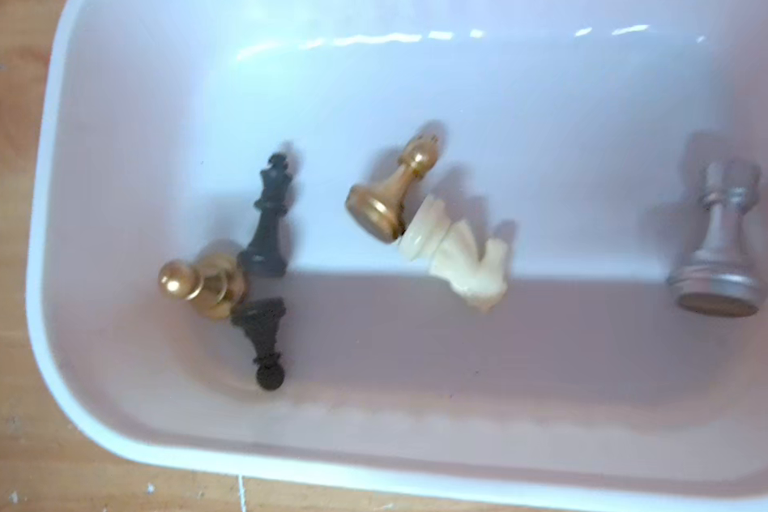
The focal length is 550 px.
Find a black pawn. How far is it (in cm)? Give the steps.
Pixel: (258, 315)
Endpoints: (257, 300), (257, 381)
Apparent size = 381 - 300 = 81 px
Real size ≈ 3.0 cm
Distance from the camera = focal length · real size / apparent size = 550 · 3.0 / 81 = 20.4 cm
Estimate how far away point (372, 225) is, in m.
0.199
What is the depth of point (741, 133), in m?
0.195
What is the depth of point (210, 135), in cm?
23.2
